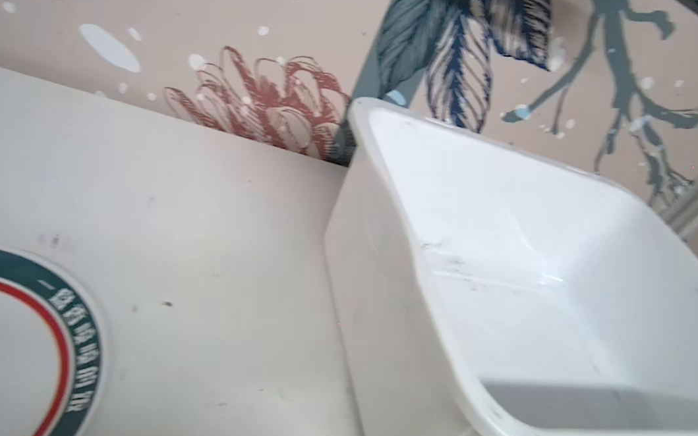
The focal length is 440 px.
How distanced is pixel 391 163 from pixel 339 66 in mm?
170

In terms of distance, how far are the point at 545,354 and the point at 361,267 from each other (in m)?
0.279

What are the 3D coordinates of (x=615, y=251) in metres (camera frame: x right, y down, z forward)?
(0.343, 0.041, 0.576)

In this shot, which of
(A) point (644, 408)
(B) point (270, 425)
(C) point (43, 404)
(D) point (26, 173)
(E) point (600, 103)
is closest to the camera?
(C) point (43, 404)

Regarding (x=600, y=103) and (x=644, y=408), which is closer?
(x=644, y=408)

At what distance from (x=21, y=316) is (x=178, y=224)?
0.143 metres

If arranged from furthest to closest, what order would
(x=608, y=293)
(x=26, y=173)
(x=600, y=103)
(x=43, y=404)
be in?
1. (x=600, y=103)
2. (x=608, y=293)
3. (x=26, y=173)
4. (x=43, y=404)

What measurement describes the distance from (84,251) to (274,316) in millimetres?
159

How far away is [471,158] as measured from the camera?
18.76 inches

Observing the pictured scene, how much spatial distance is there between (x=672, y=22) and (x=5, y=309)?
0.788 meters

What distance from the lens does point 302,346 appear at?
1.225ft

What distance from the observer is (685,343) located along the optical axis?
48.8cm

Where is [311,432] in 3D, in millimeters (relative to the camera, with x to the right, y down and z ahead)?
(-28, 147, 324)

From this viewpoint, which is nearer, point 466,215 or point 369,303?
point 369,303

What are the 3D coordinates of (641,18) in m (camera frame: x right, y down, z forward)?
(0.384, -0.245, 0.590)

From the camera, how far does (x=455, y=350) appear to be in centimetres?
22.8

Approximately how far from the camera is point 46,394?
0.267 m

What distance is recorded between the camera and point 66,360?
0.922 feet

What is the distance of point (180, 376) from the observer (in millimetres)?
312

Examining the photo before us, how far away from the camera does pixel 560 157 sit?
2.333ft

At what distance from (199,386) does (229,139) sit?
0.309 meters

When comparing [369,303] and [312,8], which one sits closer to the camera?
[369,303]

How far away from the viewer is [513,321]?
523 millimetres
